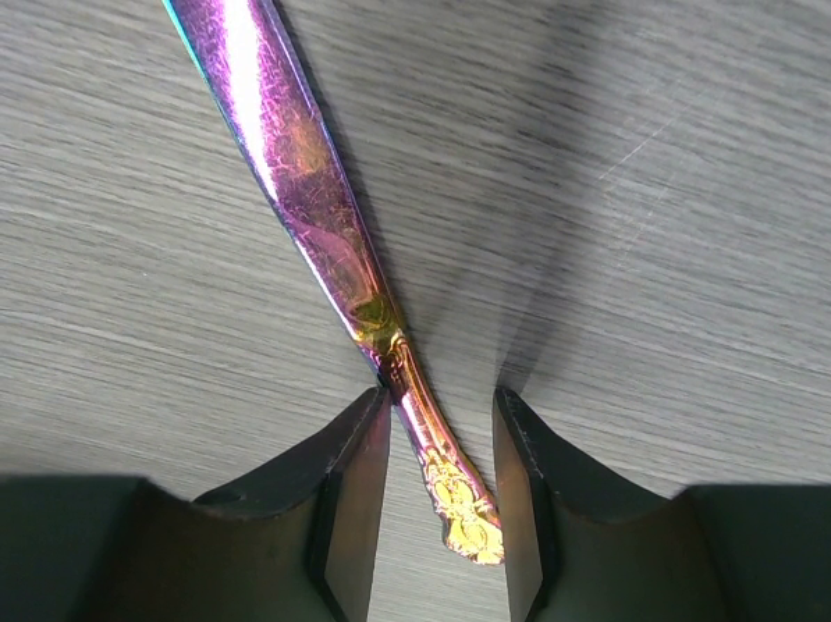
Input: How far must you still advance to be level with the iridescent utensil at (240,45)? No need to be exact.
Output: Approximately 2 centimetres.
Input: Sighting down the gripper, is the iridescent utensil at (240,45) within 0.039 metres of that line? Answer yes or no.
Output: no
